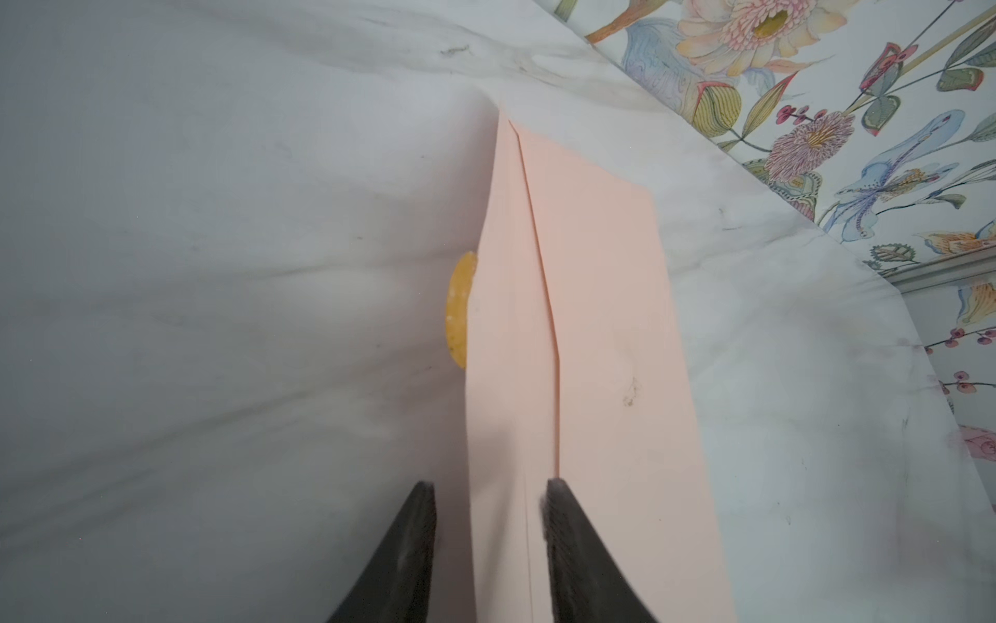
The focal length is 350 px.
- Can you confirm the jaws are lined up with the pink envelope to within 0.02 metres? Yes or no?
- no
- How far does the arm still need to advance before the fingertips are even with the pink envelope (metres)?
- approximately 0.046 metres
